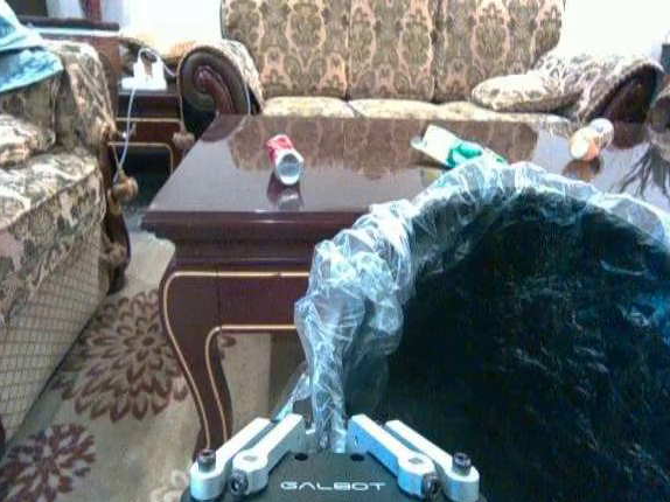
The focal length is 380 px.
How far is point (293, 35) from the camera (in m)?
2.243
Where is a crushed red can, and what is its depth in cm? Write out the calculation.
Position in the image: (287, 162)
Opposite edges: (271, 163), (301, 155)
Apparent span = √((301 - 271)² + (163 - 155)²) = 31 px
Real span ≈ 6.3 cm
Distance from the camera = focal length · real span / apparent span = 380 · 6.3 / 31 = 77.2 cm
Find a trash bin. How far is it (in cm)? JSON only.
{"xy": [489, 312], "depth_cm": 25.5}
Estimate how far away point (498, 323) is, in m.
0.254
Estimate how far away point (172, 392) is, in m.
1.137
